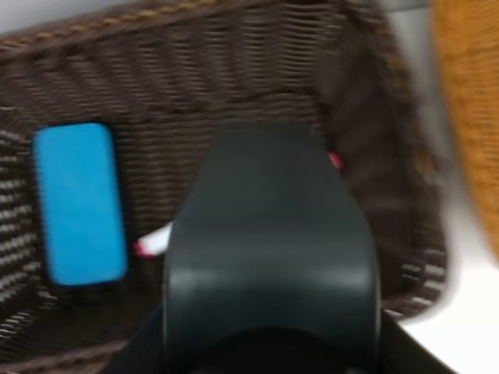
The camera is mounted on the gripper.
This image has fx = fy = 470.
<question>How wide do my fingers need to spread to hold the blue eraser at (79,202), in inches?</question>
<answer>roughly 2.3 in</answer>
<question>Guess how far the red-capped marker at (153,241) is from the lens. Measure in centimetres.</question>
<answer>roughly 32.9 cm</answer>
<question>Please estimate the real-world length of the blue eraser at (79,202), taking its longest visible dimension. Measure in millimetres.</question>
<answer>roughly 113 mm</answer>
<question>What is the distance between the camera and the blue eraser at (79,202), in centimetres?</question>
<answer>roughly 33.4 cm</answer>
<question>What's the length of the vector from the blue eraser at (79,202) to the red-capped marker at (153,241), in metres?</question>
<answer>roughly 0.060 m</answer>
